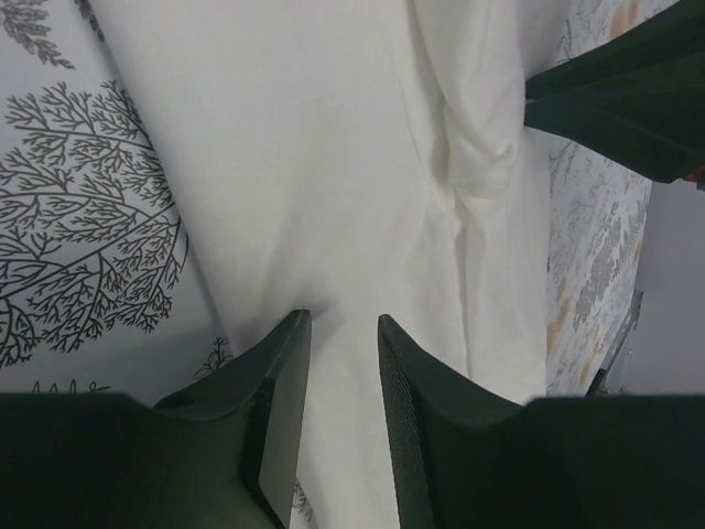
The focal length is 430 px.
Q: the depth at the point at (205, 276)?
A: 0.122 meters
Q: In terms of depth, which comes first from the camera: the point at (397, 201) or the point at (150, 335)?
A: the point at (150, 335)
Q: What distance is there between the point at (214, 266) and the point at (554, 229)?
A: 0.294 meters
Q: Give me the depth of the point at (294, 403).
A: 0.111 meters
